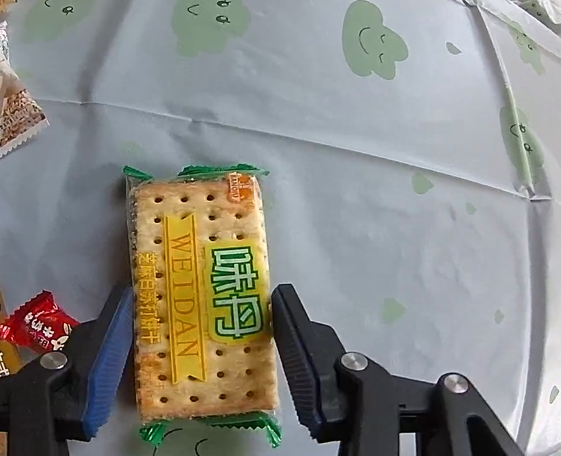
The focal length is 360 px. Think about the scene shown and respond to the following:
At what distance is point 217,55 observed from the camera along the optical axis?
0.540 ft

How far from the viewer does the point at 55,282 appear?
0.12m

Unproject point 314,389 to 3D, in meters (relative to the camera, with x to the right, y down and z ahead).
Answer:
(0.009, 0.038, 0.079)

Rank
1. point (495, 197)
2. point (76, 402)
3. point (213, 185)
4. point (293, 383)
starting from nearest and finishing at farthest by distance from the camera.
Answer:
point (76, 402) < point (293, 383) < point (213, 185) < point (495, 197)

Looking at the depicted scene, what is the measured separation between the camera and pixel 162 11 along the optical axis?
0.541 feet

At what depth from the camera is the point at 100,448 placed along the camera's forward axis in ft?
0.35

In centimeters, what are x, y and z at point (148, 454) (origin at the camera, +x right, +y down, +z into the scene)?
(-4.5, 8.9, 11.1)

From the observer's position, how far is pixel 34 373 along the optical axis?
63 mm

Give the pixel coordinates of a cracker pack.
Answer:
[202,291]

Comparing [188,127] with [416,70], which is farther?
[416,70]

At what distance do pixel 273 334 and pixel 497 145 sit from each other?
7.13 inches

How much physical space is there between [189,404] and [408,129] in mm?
163

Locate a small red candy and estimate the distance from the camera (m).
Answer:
(39, 323), 0.103 m

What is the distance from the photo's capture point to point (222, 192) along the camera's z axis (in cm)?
12.7

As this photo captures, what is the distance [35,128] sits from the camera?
12.8 centimetres

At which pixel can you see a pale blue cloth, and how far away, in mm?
(328, 110), 170 mm

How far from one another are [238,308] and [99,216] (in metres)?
0.07

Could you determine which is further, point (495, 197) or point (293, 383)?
point (495, 197)

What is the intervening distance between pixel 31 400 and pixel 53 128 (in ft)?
0.42

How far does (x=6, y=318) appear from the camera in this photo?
0.10 metres
